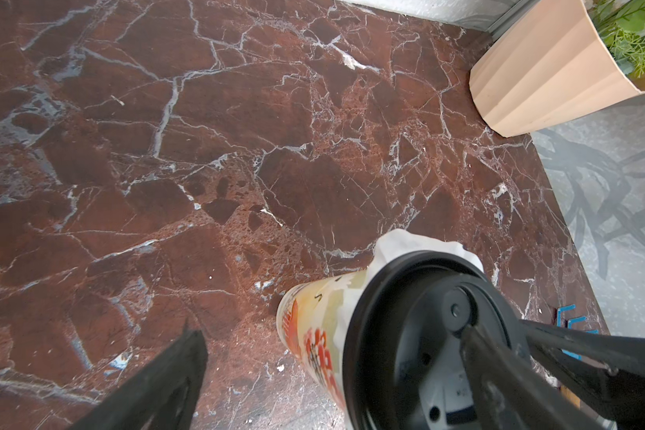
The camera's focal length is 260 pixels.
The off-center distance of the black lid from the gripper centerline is 2.7 centimeters to the right.
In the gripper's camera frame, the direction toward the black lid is down.
